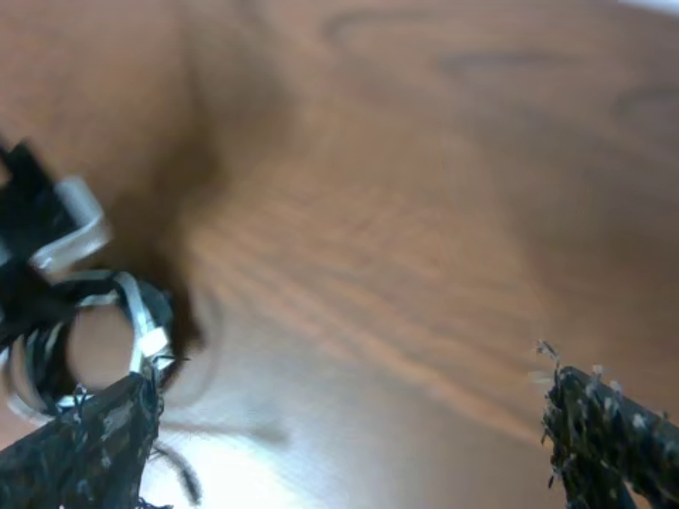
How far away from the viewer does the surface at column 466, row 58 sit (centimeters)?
Roughly 37.0cm.
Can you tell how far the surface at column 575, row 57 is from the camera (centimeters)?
Depth: 35.6cm.
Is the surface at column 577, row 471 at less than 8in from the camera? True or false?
true
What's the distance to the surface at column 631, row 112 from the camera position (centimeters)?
Looks like 33.9cm.
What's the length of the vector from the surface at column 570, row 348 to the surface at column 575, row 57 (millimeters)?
It comes to 225mm.
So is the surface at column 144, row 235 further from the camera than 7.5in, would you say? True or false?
true
